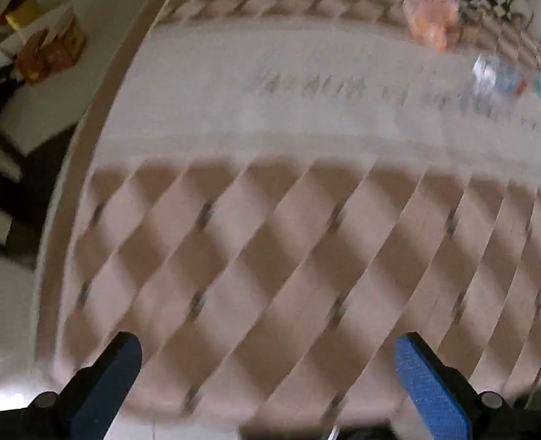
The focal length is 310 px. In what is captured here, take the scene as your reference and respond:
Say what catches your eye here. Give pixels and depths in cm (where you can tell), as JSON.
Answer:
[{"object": "orange plastic bag", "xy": [432, 17], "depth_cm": 36.3}, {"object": "brown diamond-pattern cloth", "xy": [288, 229], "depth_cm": 26.7}, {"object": "clear plastic bottle", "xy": [495, 75]}]

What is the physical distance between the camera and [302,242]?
0.859ft

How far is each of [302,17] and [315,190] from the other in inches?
12.32

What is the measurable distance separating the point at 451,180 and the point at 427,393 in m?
0.270

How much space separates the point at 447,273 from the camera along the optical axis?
9.89 inches

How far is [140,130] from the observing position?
0.318 m

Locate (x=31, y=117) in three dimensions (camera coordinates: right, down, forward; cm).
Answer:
(-148.0, -68.0, 139.0)

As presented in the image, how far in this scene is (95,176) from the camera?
0.974 ft

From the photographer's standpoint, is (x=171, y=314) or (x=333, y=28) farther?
(x=333, y=28)

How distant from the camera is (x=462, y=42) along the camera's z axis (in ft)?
1.289

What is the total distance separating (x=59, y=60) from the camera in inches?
55.44

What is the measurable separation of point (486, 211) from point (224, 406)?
0.327 metres

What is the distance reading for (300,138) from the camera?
301 millimetres

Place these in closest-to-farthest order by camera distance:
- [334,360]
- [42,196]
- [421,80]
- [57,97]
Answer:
1. [334,360]
2. [421,80]
3. [42,196]
4. [57,97]

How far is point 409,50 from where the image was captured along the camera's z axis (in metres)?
0.370

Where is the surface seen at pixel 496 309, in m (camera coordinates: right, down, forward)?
(0.230, 0.085, 0.235)

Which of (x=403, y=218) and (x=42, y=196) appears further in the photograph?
(x=42, y=196)

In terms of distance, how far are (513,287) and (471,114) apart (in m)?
0.225
